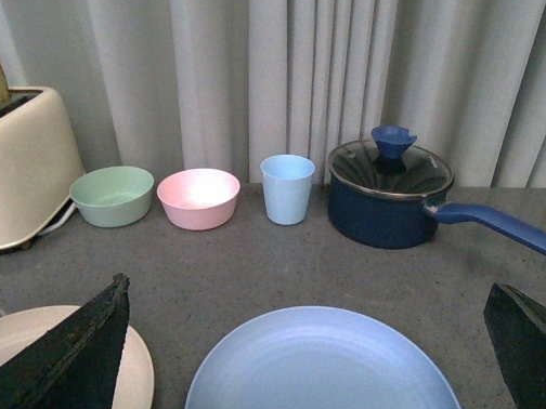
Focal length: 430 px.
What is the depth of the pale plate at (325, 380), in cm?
36.9
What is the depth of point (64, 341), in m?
0.076
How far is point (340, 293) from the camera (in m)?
0.500
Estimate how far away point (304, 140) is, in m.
0.688
